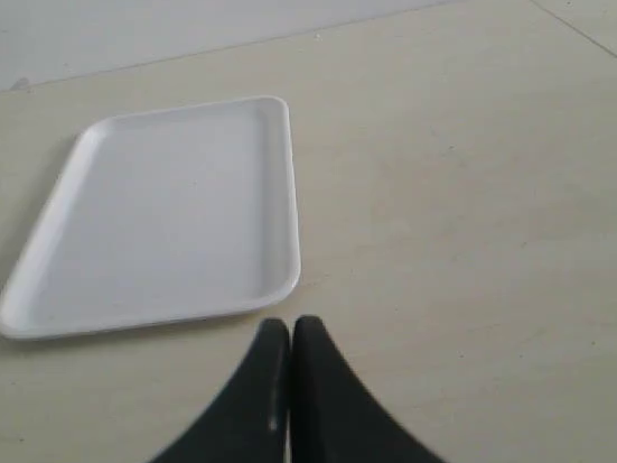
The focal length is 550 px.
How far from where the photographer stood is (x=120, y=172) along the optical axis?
0.461 meters

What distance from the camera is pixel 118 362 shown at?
318mm

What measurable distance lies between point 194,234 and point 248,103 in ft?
0.576

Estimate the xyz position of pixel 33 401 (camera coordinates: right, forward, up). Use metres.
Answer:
(-0.151, 0.304, -0.093)

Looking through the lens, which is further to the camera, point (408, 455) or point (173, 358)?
point (173, 358)

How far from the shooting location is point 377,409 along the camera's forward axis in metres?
0.085

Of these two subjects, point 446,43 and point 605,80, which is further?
point 446,43

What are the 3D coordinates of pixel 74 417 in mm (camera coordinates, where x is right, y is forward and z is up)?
(-124, 295, -98)

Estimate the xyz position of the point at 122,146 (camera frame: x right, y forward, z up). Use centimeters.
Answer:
(-16.7, 49.1, 7.7)

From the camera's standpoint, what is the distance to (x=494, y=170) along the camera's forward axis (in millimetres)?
410

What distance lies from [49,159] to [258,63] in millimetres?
238

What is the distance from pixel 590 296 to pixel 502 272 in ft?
0.155

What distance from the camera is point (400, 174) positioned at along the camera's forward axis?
1.379ft

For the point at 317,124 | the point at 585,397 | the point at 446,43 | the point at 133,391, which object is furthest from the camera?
the point at 446,43

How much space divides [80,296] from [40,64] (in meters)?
0.376

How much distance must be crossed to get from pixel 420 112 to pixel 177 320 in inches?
11.03

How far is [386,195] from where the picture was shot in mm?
403

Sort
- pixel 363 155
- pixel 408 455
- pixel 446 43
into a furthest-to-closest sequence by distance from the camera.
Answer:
1. pixel 446 43
2. pixel 363 155
3. pixel 408 455

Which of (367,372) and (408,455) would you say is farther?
(367,372)

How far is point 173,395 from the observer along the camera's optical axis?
0.298m

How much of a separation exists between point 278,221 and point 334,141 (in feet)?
0.351

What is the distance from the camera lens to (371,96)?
0.512m

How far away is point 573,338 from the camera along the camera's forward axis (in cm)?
29.8
